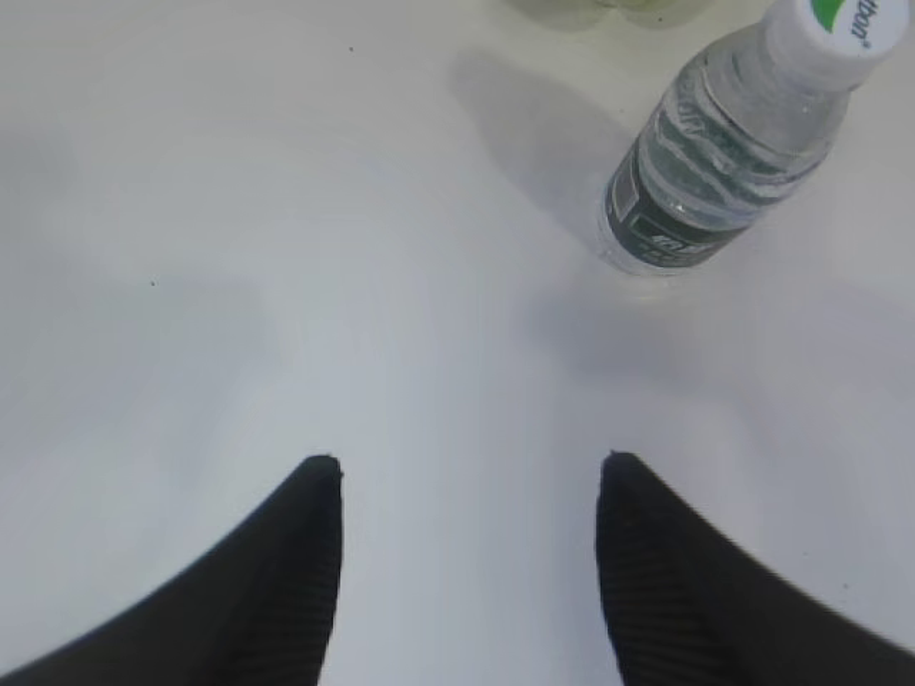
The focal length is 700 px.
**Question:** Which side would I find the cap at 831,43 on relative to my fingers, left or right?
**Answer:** I'm going with right.

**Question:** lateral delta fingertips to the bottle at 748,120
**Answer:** Should be 8.6 centimeters to the right.

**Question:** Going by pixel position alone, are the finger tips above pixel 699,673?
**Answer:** Yes.

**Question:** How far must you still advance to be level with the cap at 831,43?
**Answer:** 9.2 centimeters or so.

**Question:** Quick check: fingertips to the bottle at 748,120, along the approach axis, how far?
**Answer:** About 12.5 centimeters, forward only.

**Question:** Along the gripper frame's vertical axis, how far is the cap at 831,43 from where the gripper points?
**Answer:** It's 7.4 centimeters up in the gripper's frame.

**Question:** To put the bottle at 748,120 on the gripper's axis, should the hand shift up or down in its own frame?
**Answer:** Move up.

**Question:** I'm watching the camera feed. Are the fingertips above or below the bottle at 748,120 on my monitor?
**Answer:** The fingertips appear below the bottle at 748,120 in the photo.

